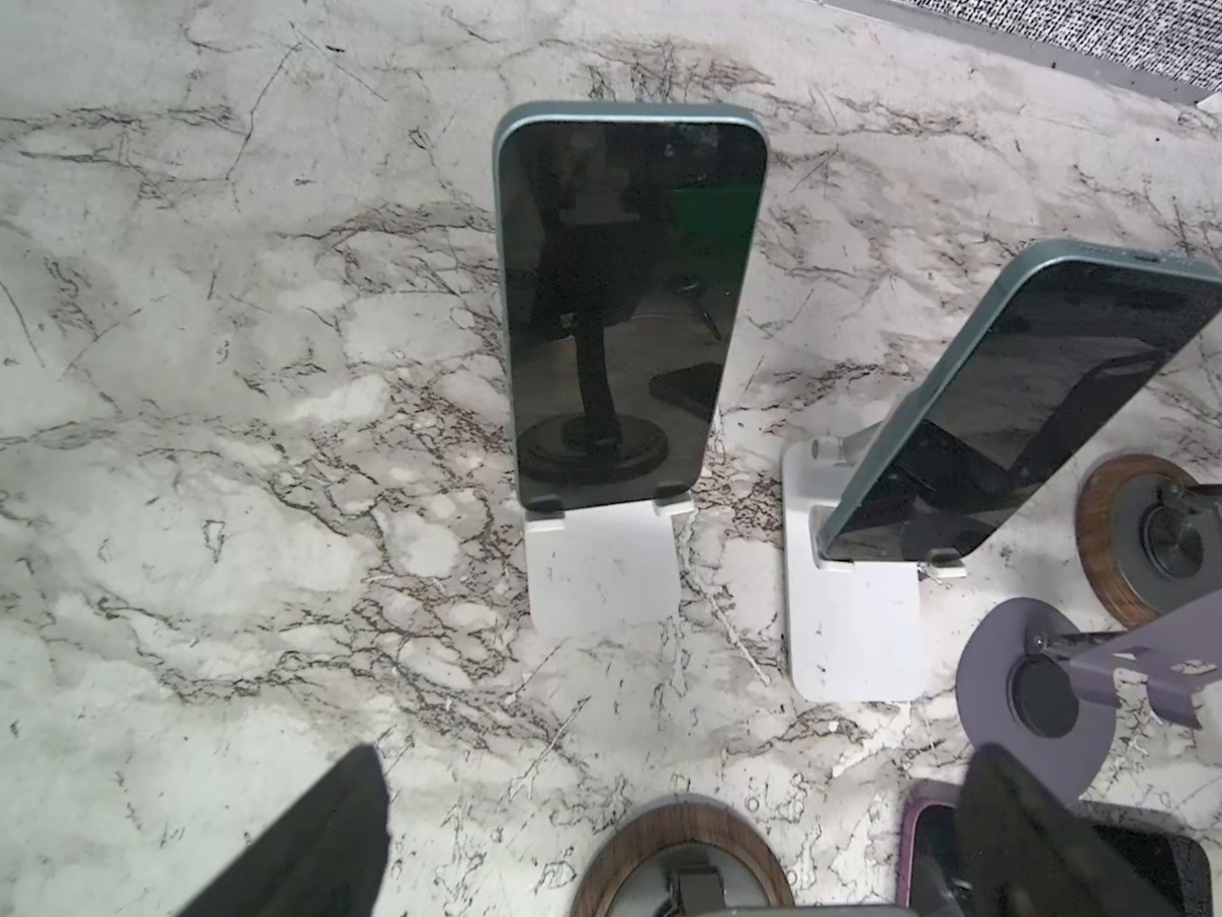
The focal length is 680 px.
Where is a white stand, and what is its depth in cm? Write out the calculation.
Location: (605, 575)
Opposite edges: (528, 579), (677, 557)
Apparent size = √((677 − 528)² + (579 − 557)²) = 151 px
Actual size ≈ 6.5 cm
Distance from the camera = focal length × actual size ÷ apparent size = 680 × 6.5 ÷ 151 = 29.3 cm
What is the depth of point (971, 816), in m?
0.09
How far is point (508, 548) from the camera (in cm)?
29.6
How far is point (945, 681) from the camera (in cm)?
31.8
